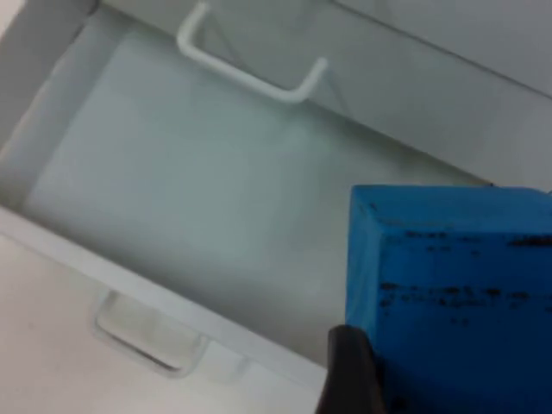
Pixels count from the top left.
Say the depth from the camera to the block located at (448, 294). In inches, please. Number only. 3.9
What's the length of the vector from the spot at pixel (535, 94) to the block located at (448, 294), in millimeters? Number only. 141
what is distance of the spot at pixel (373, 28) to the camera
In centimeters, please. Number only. 21.6
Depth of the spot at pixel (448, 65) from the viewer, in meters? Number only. 0.214
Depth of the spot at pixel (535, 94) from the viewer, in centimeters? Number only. 20.6
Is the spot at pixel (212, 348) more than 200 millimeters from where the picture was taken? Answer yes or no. Yes.
